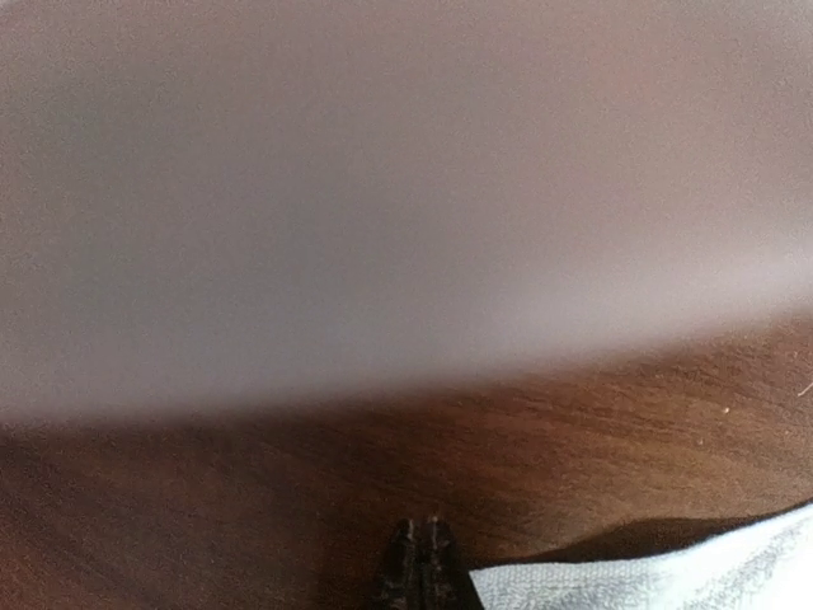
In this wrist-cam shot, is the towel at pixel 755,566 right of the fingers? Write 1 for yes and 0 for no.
1
